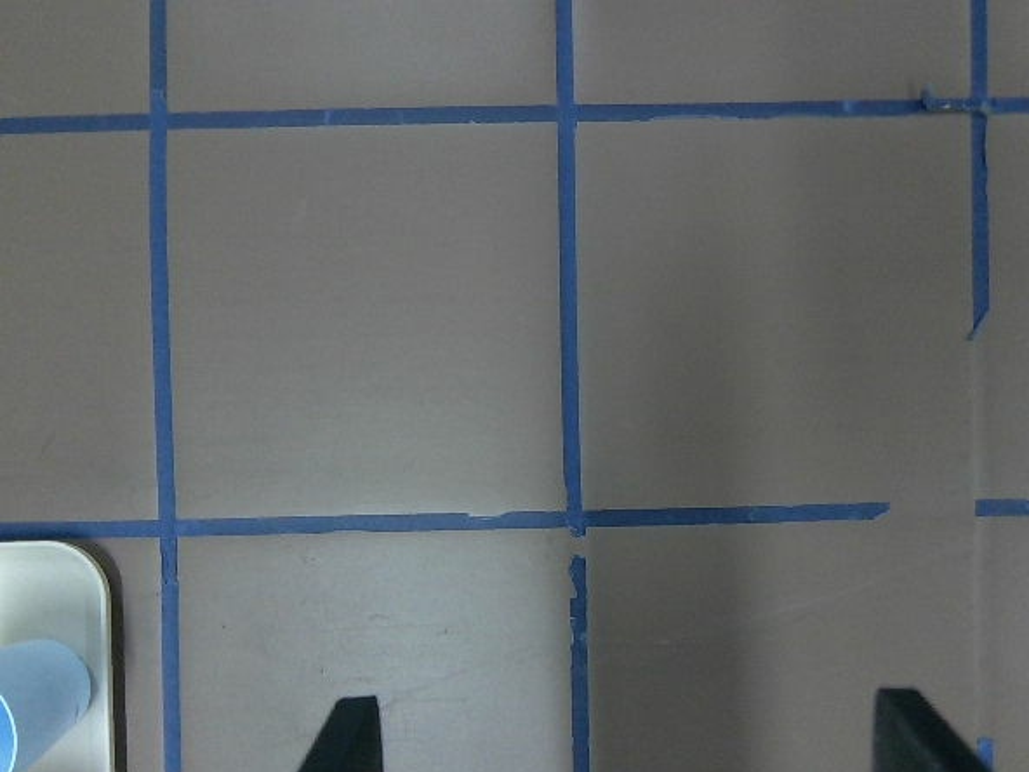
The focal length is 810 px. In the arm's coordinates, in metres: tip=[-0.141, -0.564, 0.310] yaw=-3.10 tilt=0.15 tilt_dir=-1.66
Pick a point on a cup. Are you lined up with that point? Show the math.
Cup: at (44, 678)
Going straight down, the gripper lands at: (577, 539)
Offset right in the picture ≈ -0.288 m
Offset up in the picture ≈ -0.064 m
Picture right, in the arm's axes = (cos(yaw), sin(yaw)) = (cos(-3.10), sin(-3.10)) = (-0.999, -0.042)
Picture up, in the arm's axes = (-sin(yaw), cos(yaw)) = (0.042, -0.999)
Move = offset right × picture right + offset up × picture up = -0.288 × (-0.999, -0.042) + (-0.064) × (0.042, -0.999) = (0.285, 0.076) m
New position = tip + move = (-0.141, -0.564) + (0.285, 0.076) = (0.144, -0.488) m
Distance to move = √(0.285² + 0.076²) = 0.295 m
Lined up (within 0.02 m)? 0.295 ≥ 0.02, so no
